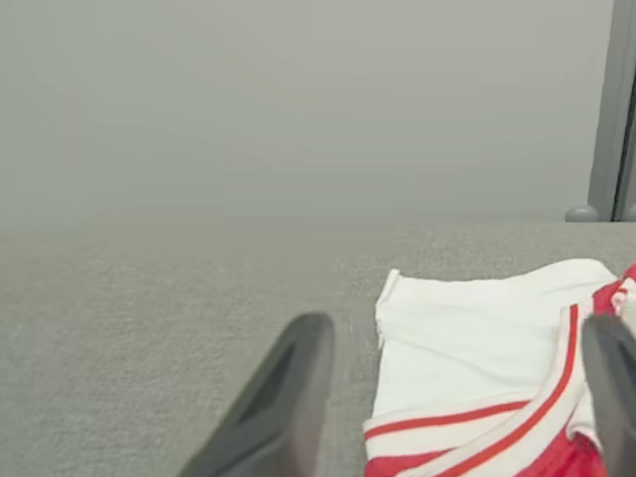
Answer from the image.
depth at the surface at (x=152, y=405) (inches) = 11.0
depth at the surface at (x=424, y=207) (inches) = 28.1
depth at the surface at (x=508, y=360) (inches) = 10.3
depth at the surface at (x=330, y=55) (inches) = 25.8
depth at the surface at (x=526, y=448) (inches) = 7.9
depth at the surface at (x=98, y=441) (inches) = 10.4
